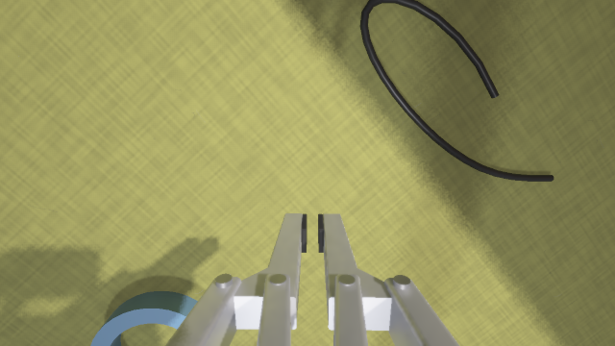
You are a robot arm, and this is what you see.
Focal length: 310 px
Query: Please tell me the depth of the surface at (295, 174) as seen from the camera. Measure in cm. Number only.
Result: 26.5
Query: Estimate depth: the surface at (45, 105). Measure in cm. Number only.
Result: 23.6
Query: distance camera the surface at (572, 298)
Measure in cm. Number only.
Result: 32.0
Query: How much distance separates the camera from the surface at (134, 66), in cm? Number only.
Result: 23.5
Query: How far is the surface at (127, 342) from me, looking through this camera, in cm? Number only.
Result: 28.6
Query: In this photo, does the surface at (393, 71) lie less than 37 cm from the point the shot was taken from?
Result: Yes.
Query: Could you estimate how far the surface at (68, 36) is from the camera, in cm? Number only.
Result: 22.7
